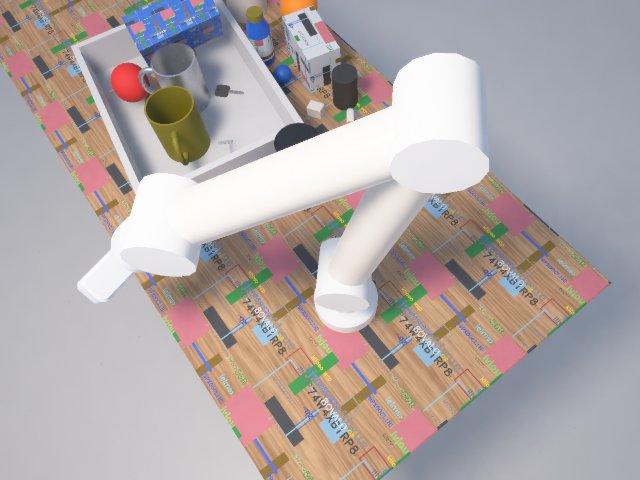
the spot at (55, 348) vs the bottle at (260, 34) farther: the spot at (55, 348)
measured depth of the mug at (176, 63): 38.5 in
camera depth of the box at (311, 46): 37.5 in
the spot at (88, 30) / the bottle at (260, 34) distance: 16.6 in
